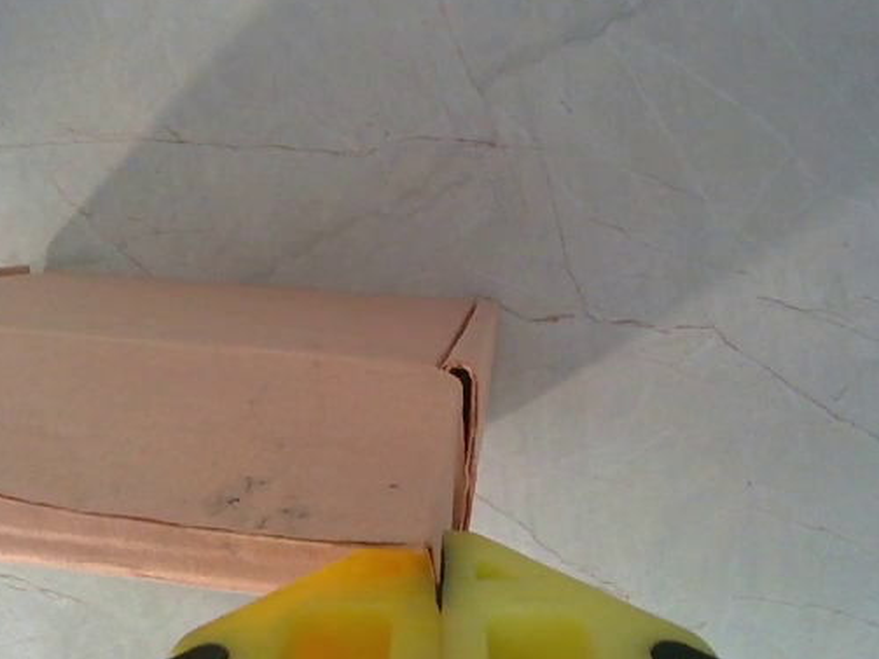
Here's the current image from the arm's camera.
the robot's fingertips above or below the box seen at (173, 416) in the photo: below
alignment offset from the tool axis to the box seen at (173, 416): left: 4 cm, up: 1 cm
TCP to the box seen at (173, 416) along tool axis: 2 cm
